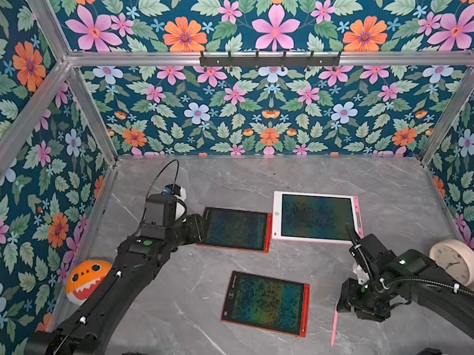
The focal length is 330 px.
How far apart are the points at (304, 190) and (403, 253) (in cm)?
53.5
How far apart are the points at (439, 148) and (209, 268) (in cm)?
92.0
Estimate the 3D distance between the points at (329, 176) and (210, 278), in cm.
55.0
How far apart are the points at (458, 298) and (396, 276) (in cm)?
10.0
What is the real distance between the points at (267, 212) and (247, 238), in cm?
12.1
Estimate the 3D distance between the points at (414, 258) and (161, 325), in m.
0.634
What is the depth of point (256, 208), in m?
1.085
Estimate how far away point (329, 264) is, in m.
0.957
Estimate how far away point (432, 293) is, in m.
0.535
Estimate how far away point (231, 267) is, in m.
0.957
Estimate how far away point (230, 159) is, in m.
1.243
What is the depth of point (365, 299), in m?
0.706
